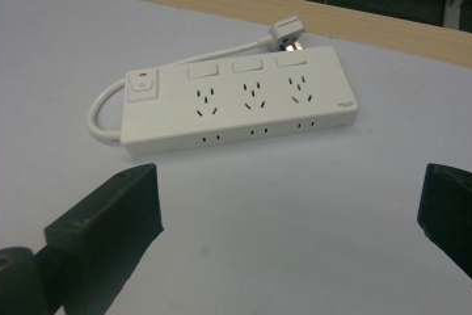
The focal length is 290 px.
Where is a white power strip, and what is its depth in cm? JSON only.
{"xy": [241, 99], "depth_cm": 26.2}
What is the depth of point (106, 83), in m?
0.307
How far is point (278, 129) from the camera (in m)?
0.261
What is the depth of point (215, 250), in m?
0.222
